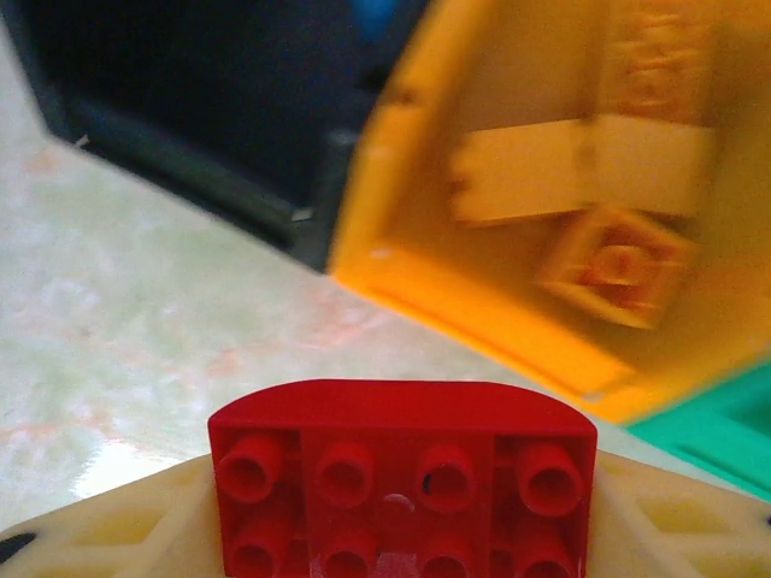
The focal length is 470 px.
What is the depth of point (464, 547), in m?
0.075
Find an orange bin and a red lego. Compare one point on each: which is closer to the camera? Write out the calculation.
Orange bin: pixel (486, 65), depth ≈ 19.4 cm
Red lego: pixel (349, 478), depth ≈ 7.5 cm
Depths: 7.5 < 19.4
Closer to the camera: red lego
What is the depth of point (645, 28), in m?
0.174
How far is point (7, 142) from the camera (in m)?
0.208
